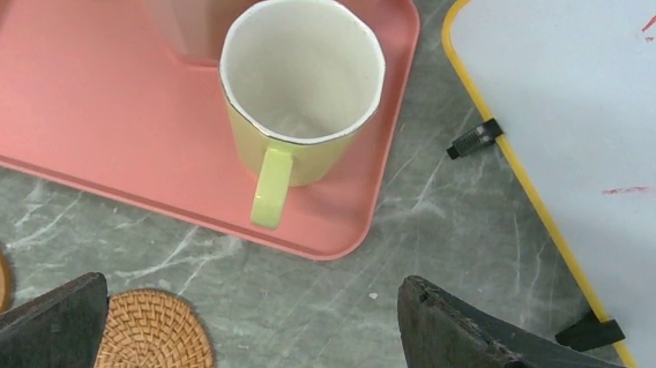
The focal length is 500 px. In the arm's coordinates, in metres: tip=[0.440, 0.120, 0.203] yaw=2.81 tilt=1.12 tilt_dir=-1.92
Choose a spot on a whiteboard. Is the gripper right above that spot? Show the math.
Whiteboard: pixel (597, 65)
Where the gripper would land: (253, 321)
Error right in the image ≈ 0.200 m
Error up in the image ≈ 0.144 m
Image right, in the arm's axes = (cos(yaw), sin(yaw)) = (cos(2.81), sin(2.81)) = (-0.946, 0.326)
Image up, in the arm's axes = (-sin(yaw), cos(yaw)) = (-0.326, -0.946)
Move = error right × image right + error up × image up = 0.200 × (-0.946, 0.326) + 0.144 × (-0.326, -0.946) = (-0.236, -0.071) m
Target = tip + move = (0.440, 0.120) + (-0.236, -0.071) = (0.204, 0.049) m
Length of the move = √((-0.236)² + (-0.071)²) = 0.246 m
Lined up (within 0.02 m)? 0.246 ≥ 0.02, so no
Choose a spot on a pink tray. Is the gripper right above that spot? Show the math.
Pink tray: pixel (73, 105)
Where the gripper would land: (253, 321)
Error right in the image ≈ -0.131 m
Error up in the image ≈ 0.151 m
Image right, in the arm's axes = (cos(yaw), sin(yaw)) = (cos(2.81), sin(2.81)) = (-0.946, 0.326)
Image up, in the arm's axes = (-sin(yaw), cos(yaw)) = (-0.326, -0.946)
Move = error right × image right + error up × image up = -0.131 × (-0.946, 0.326) + 0.151 × (-0.326, -0.946) = (0.075, -0.186) m
Target = tip + move = (0.440, 0.120) + (0.075, -0.186) = (0.515, -0.066) m
Length of the move = √(0.075² + (-0.186)²) = 0.201 m
Lined up (within 0.02 m)? 0.201 ≥ 0.02, so no
